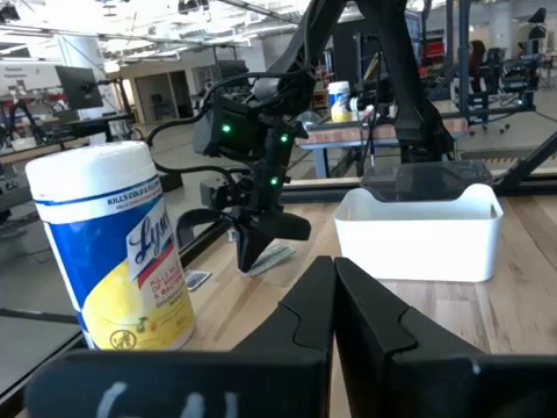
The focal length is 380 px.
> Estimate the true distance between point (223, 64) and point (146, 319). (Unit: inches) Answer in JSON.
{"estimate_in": 187.8}
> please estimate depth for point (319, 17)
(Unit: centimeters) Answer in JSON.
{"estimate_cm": 49.1}
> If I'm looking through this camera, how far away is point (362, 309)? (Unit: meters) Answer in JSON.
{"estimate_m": 0.074}
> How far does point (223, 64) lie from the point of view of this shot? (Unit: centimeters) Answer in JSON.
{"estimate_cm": 470.8}
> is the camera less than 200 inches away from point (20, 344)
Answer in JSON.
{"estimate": true}
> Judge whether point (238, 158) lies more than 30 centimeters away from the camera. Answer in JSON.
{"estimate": true}
